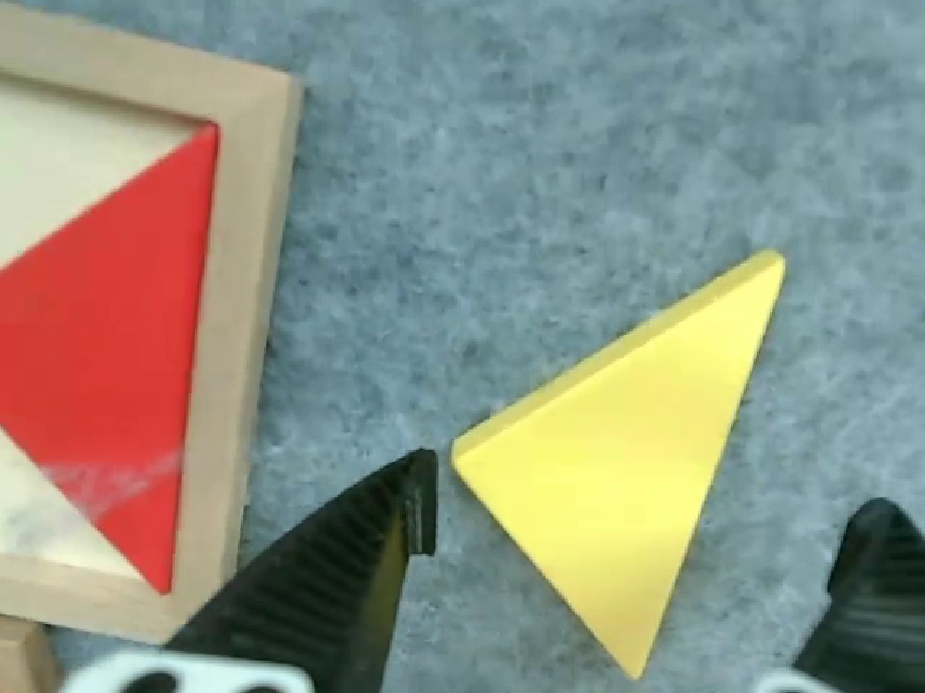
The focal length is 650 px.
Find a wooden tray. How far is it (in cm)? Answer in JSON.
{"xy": [246, 289], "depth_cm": 11.2}
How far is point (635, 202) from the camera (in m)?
0.114
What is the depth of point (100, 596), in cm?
13.7
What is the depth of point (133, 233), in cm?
10.9
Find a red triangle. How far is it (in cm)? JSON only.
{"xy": [100, 319], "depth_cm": 11.4}
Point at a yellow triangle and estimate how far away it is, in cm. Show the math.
Position in the image: (622, 477)
Edge pixels: (521, 398), (716, 469)
Size in the image = sqrt((716 - 521)^2 + (469 - 398)^2) = 208 px
Real size ≈ 3.9 cm
Distance from the camera = focal length * real size / size in the image = 650 * 3.9 / 208 = 12.2 cm
